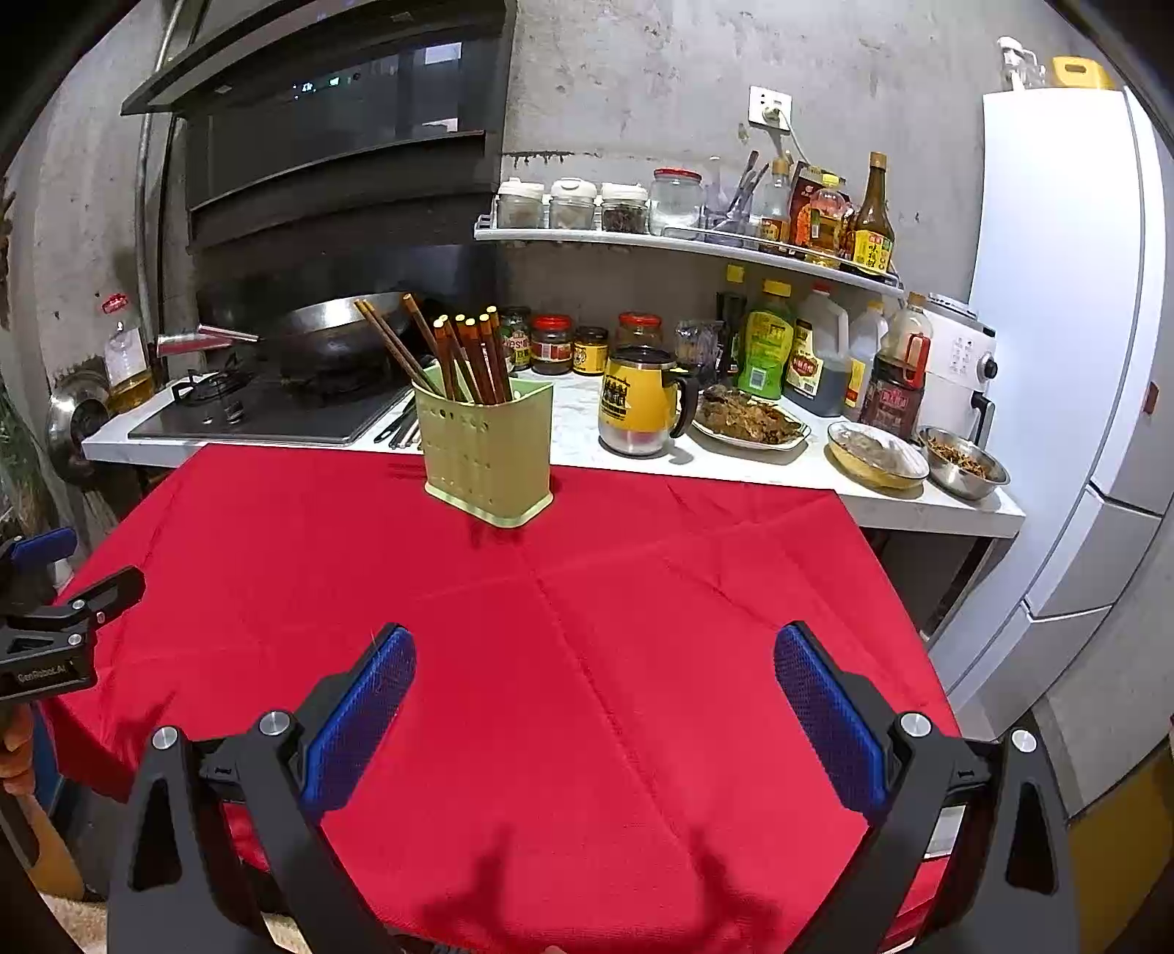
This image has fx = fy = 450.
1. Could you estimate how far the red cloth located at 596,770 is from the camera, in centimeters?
25.3cm
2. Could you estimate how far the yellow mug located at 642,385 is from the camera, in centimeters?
54.4cm
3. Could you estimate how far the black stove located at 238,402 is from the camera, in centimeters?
63.4cm
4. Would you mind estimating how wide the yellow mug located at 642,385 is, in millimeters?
125mm
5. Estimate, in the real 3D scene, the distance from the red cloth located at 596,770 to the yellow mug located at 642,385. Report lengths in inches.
17.0in
